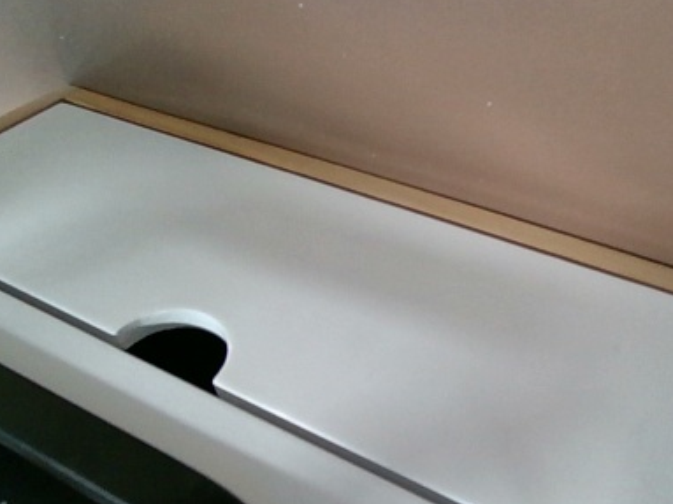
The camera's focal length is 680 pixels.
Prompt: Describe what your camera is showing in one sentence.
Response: A smooth white panel with a rounded cutout in its front edge lies in front of a plain brownish-grey surface, with a tan strip along the back and something dark in the lower left corner.

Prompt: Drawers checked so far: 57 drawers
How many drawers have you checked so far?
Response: You have told me that 57 drawers have been checked so far.

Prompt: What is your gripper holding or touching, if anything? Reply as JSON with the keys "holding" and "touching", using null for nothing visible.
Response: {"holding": null, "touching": null}

Prompt: Compute the norm of the vector from the spot at [143, 336] to the spot at [461, 332]. I need it in inches.
Response: Somewhere around 3.9 inches.

Prompt: camera to the spot at [445, 206] distance pls
I need it in inches.
Response: I'd estimate 9.7 inches.

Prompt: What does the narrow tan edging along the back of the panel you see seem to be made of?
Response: It seems to be made of wood.

Prompt: Tell which is farther away: the spot at [144, 67] or the spot at [461, 332].
Response: The spot at [144, 67] is further.

Prompt: How much larger is the depth of the spot at [155, 178] than that of the spot at [543, 123]? I need it in inches.
Response: 2.6 inches behind.

